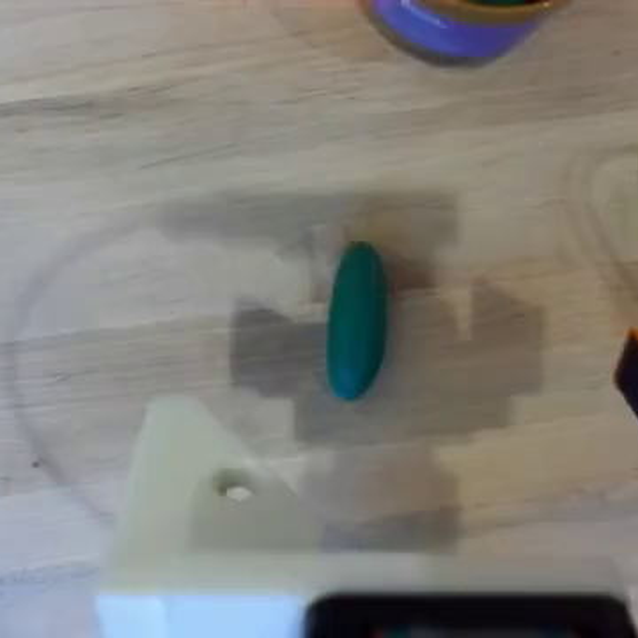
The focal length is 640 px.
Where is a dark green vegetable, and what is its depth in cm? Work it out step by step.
Position in the image: (358, 302)
Opposite edges: (357, 243), (357, 396)
Span in pixels = 396 - 243 = 153 px
Real span ~ 8.8 cm
Distance from the camera = focal length * real span / span in pixels = 640 * 8.8 / 153 = 36.8 cm
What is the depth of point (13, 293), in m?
0.382
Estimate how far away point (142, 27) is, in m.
0.375
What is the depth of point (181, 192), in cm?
38.2
